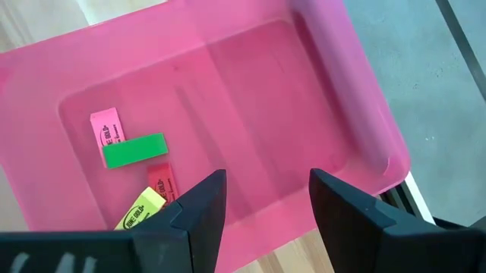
Someone wants to drag the red eraser at 161,175 to the pink bin at 238,75. Do they drag it right or left in the picture? Right
To place the pink bin at 238,75 at the green eraser at 132,151, which direction across the image would it travel, left or right? Left
When the pink bin at 238,75 is moved to the yellow eraser at 149,203, does it go right or left in the photo? Left
